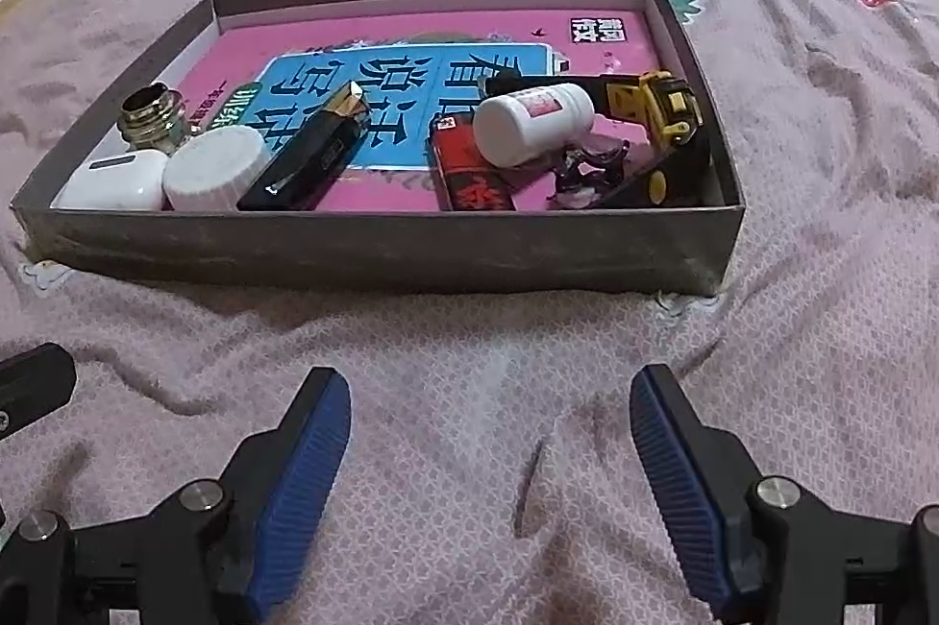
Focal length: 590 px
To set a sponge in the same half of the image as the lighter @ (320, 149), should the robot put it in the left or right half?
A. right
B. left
B
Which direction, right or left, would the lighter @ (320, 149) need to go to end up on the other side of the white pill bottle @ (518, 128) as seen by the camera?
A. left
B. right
B
